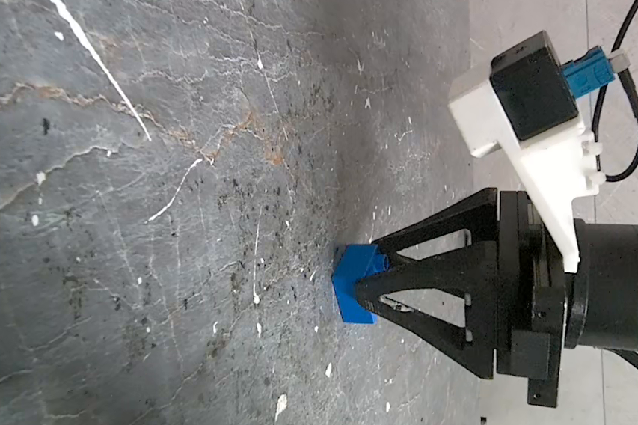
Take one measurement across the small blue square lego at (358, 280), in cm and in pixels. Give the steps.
Real size ≈ 4.4 cm
Edges: (348, 323), (367, 243)
Size in the image = √((367 − 348)² + (323 − 243)²) = 82 px
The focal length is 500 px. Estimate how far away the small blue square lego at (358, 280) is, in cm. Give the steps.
Depth = focal length × real size / size in the image = 500 × 4.4 / 82 = 26.8 cm
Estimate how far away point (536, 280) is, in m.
0.216
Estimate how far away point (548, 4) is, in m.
0.803
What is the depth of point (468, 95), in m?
0.205
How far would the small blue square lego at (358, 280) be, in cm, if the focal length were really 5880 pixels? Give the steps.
Depth = focal length × real size / size in the image = 5880 × 4.4 / 82 = 315.5 cm
